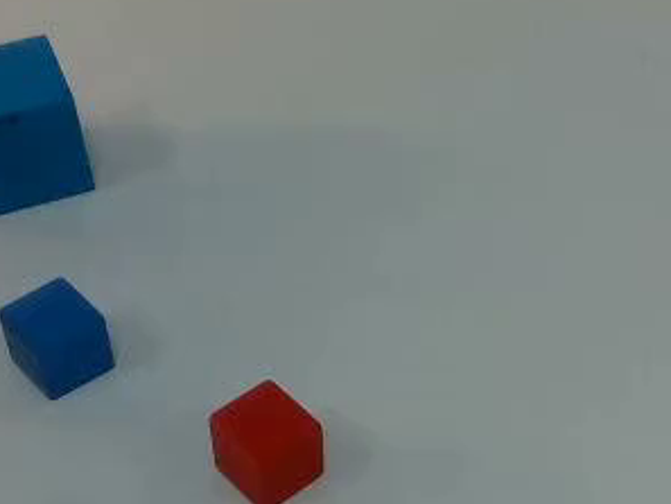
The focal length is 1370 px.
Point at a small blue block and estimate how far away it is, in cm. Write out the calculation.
Position in the image: (57, 337)
Edge pixels: (34, 289), (82, 384)
Apparent span = √((82 - 34)² + (384 - 289)²) = 106 px
Real span ≈ 4.0 cm
Distance from the camera = focal length · real span / apparent span = 1370 · 4.0 / 106 = 51.7 cm
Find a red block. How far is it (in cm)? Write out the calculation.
Position in the image: (265, 444)
Edge pixels: (227, 404), (310, 488)
Apparent span = √((310 - 227)² + (488 - 404)²) = 118 px
Real span ≈ 4.3 cm
Distance from the camera = focal length · real span / apparent span = 1370 · 4.3 / 118 = 49.9 cm
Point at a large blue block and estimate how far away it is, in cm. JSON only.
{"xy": [14, 123], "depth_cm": 56.9}
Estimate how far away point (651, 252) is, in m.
0.570
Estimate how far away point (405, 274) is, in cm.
56.6
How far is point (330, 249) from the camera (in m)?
0.577
